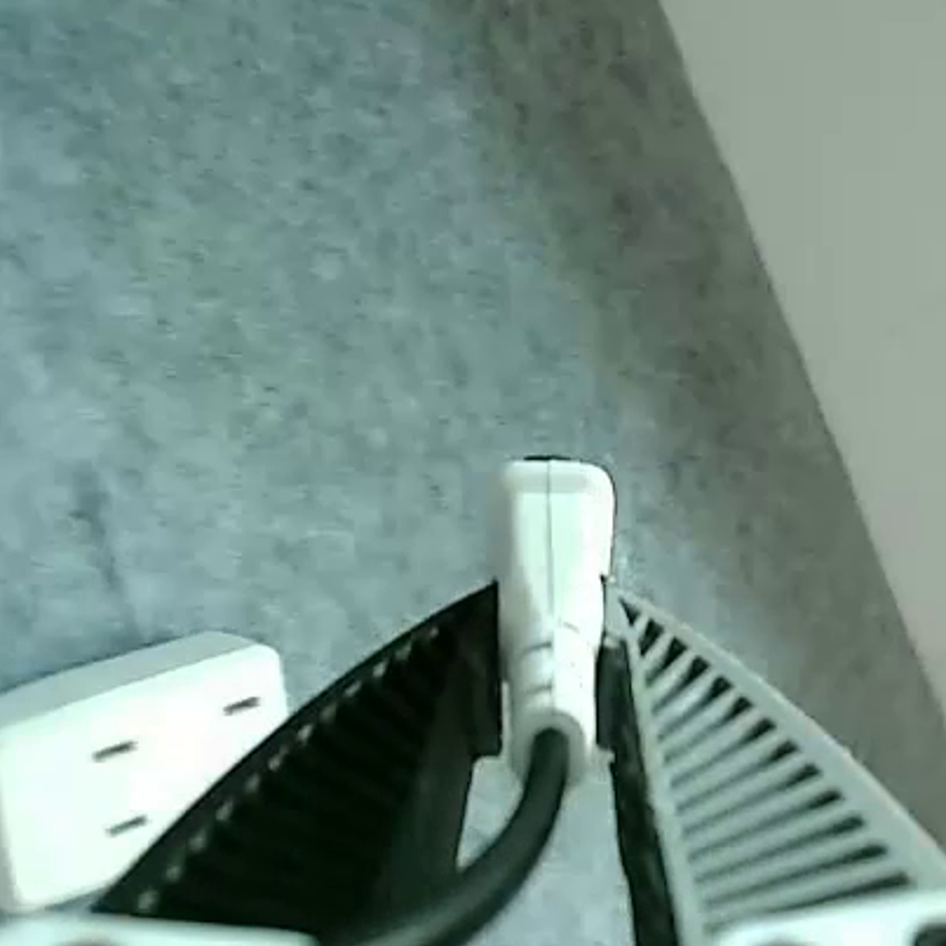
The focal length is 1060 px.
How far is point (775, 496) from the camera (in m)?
0.394
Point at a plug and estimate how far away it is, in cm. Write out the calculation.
Location: (541, 672)
Endpoints: (498, 619), (602, 619)
Size in the image = 602 - 498 = 104 px
Physical size ≈ 1.2 cm
Depth = focal length · physical size / size in the image = 1060 · 1.2 / 104 = 12.2 cm
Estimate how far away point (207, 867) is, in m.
0.084
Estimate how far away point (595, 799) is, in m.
0.290
